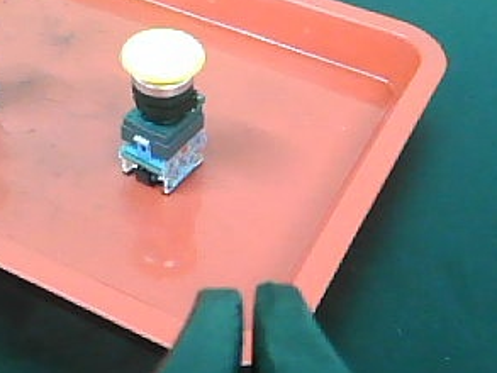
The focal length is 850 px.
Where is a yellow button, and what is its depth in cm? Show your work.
Location: (158, 55)
Edges: (121, 56), (204, 56)
Size in the image = 204 - 121 = 83 px
Real size ≈ 3.8 cm
Depth = focal length × real size / size in the image = 850 × 3.8 / 83 = 38.9 cm
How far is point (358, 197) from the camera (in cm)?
39.4
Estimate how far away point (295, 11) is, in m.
0.51
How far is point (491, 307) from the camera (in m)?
0.39
